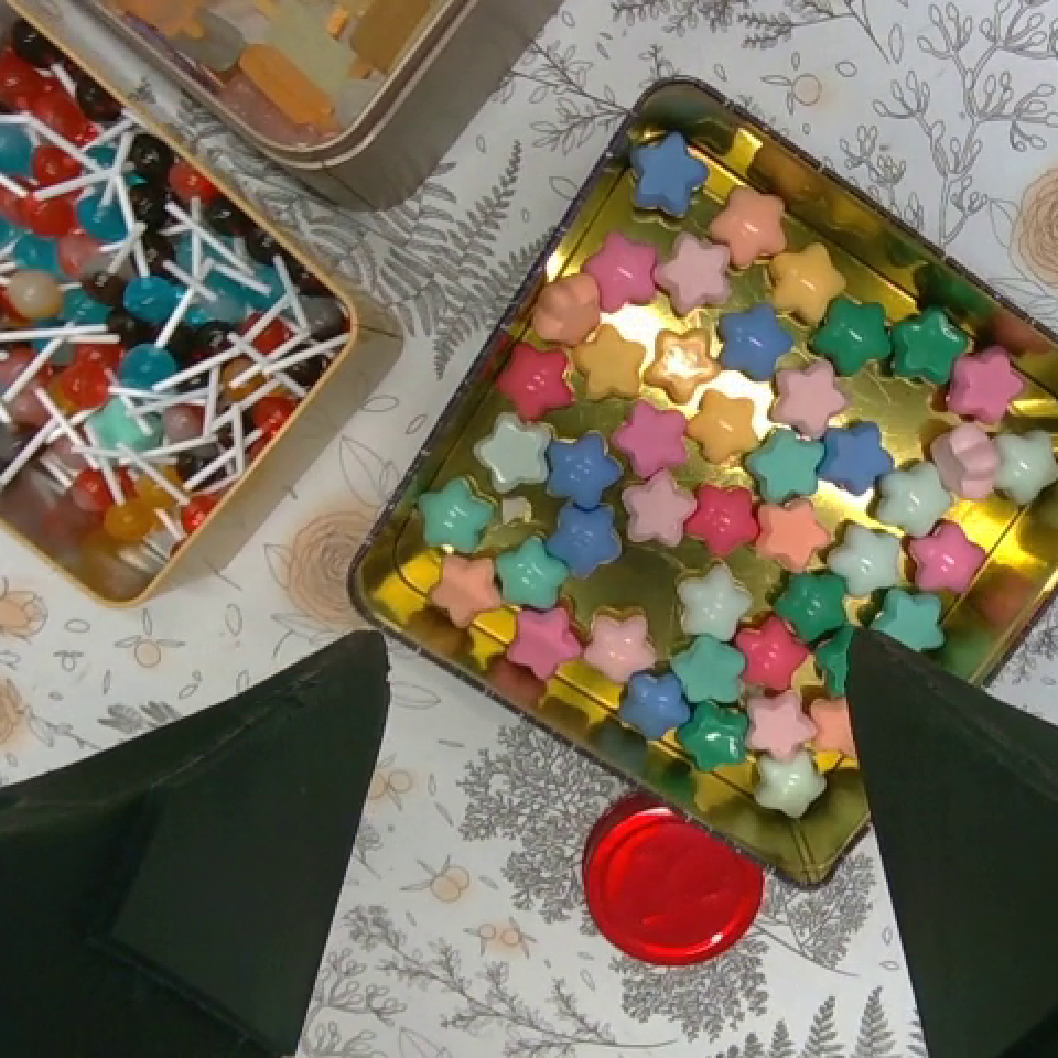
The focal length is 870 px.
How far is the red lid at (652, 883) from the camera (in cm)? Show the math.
Real size ≈ 6.3 cm
Edge pixels: (587, 844), (739, 937)
Size in the image = sqrt((739 - 587)^2 + (937 - 844)^2) = 178 px
Depth = focal length * real size / size in the image = 870 * 6.3 / 178 = 30.8 cm
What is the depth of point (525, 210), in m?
0.28
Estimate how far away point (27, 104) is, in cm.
26.1
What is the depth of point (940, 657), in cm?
27.7
